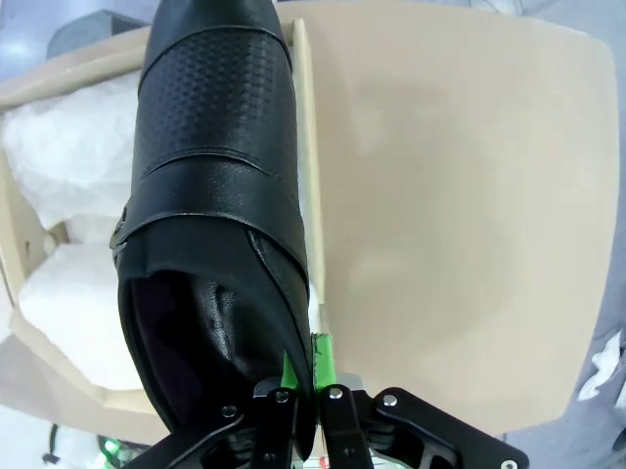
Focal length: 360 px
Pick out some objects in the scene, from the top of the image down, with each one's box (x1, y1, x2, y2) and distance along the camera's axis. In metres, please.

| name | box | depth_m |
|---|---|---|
| beige open box | [0, 2, 618, 442] | 0.349 |
| beige open box | [0, 20, 324, 419] | 0.302 |
| white crumpled paper | [4, 72, 139, 230] | 0.263 |
| white crumpled paper | [19, 244, 142, 390] | 0.278 |

